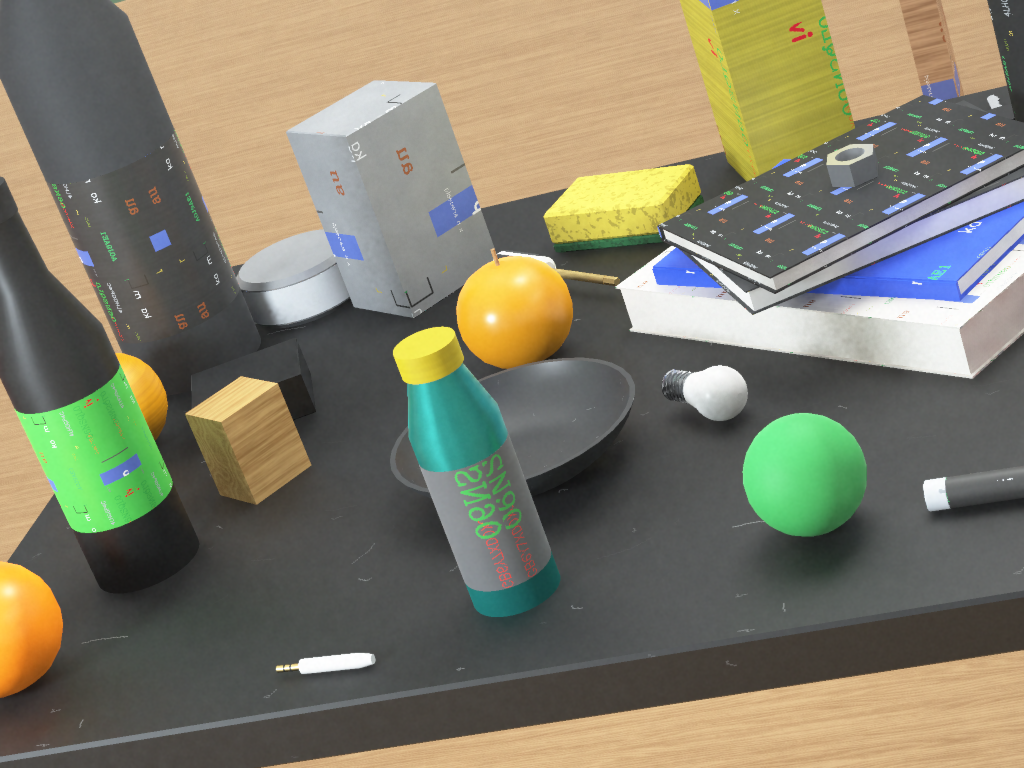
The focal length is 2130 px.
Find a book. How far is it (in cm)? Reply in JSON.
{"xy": [841, 222], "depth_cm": 112.5}
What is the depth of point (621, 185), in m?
1.382
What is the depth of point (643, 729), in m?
2.111
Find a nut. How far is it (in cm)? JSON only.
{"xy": [852, 165], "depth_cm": 115.6}
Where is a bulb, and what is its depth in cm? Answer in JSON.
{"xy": [708, 391], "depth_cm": 109.8}
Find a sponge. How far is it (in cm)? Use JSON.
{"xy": [621, 208], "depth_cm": 135.1}
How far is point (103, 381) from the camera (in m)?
1.116
